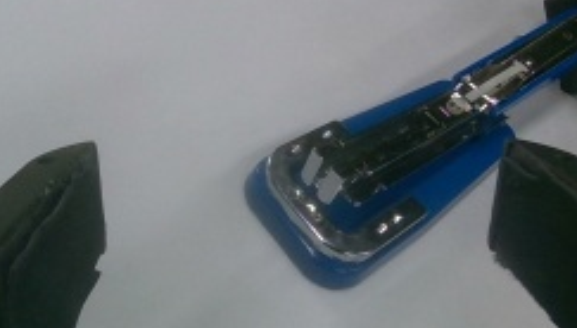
1. need distance point column 48, row 131 to point column 10, row 72
Use inches.
1.4 inches
2. Could you estimate how far point column 447, row 32 is from the camera in inches?
12.4 inches
3. I'd like to know the distance between point column 378, row 136 and point column 226, row 169. Use inches.
2.4 inches
4. So is point column 10, row 72 further from the camera than 4 inches, would you say?
yes
5. If I'm looking through this camera, how far away is point column 335, row 134 in inches?
8.3 inches
6. At what distance from the camera does point column 357, row 181 appear in inches?
7.3 inches
